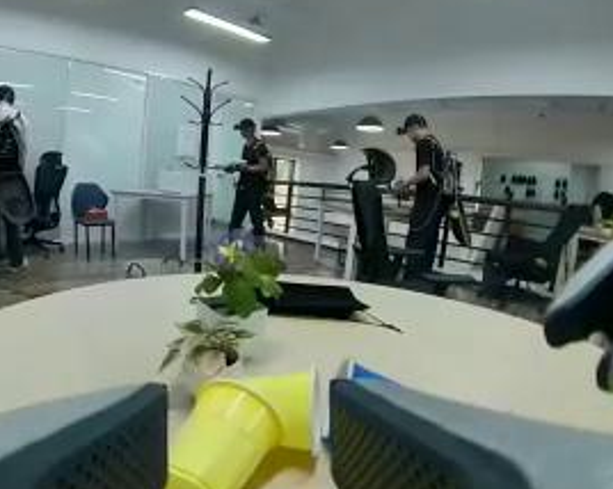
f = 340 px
camera to the yellow cup at (227, 442) distance pls Answer: around 0.7 feet
Calculate the distance from the surface at (225, 193) to the yellow cup at (227, 442). Answer: around 16.1 feet
Next: depth of the surface at (106, 67) minus depth of the surface at (154, 453). Answer: around 11.4 feet
Need depth of the surface at (24, 17) from the camera. Answer: around 8.7 feet
